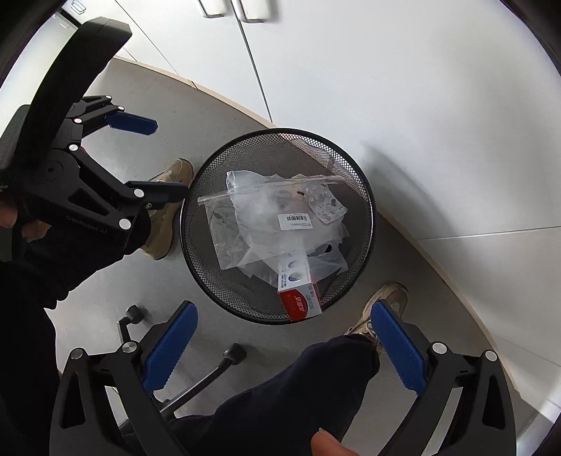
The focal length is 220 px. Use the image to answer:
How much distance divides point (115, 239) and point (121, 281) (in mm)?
700

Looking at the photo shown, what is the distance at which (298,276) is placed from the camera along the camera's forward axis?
0.832ft

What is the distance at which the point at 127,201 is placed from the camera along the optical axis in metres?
0.10

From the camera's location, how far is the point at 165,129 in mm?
580

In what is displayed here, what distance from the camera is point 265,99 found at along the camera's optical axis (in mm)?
320

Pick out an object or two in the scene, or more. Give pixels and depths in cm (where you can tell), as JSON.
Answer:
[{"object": "light blister pack", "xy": [326, 205]}, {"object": "mesh wastebasket", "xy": [196, 253]}, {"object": "stiff carton", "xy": [300, 298], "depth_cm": 24.4}]

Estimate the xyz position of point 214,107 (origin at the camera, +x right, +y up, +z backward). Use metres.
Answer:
(-0.199, 0.366, -0.557)

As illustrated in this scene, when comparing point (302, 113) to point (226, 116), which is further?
point (226, 116)

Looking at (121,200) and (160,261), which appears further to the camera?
(160,261)

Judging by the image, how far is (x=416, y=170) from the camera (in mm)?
203

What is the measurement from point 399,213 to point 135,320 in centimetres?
78.7

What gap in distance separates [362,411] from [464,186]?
0.70m

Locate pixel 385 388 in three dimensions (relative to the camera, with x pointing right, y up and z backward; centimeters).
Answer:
(32.0, -48.0, -46.4)

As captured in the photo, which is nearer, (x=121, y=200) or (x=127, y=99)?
(x=121, y=200)

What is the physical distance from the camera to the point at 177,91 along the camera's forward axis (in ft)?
1.93

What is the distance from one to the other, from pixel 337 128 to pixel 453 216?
0.615ft

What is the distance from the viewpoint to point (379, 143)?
0.22 metres

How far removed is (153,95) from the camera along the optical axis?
0.61 m
